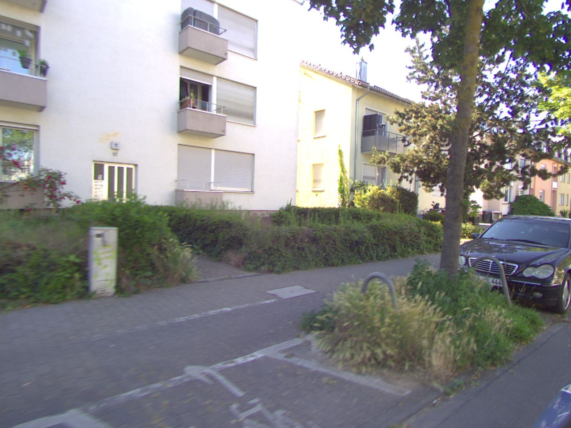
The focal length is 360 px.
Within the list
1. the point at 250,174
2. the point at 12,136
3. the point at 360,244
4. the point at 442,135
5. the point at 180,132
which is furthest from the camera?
the point at 442,135

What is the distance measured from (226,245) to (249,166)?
26.5 feet

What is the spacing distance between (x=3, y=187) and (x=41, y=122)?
2286mm

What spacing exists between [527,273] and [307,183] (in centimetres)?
1753

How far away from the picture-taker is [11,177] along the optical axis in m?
10.8

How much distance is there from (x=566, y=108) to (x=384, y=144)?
878 cm

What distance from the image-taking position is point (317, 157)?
22.1m

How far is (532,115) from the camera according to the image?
17395 mm

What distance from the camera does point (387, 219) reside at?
415 inches

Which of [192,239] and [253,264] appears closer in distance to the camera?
[253,264]

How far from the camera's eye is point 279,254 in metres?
7.50

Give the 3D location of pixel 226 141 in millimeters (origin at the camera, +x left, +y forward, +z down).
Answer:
(2422, 14875, -2864)

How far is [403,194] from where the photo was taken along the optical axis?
1823 centimetres

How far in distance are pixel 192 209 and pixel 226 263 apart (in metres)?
4.15

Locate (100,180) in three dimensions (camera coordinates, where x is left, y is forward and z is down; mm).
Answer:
(6153, 12035, -1079)

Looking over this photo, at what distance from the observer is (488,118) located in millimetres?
16156

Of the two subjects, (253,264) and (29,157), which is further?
(29,157)

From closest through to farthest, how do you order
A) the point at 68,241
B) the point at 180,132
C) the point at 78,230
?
the point at 68,241 → the point at 78,230 → the point at 180,132

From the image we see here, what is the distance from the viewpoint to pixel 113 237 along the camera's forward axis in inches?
204

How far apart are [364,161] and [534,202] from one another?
74.2ft

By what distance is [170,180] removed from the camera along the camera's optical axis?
13.4m

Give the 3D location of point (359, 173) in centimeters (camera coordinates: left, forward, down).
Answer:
(-421, 2071, -221)

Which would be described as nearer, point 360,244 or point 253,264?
point 253,264
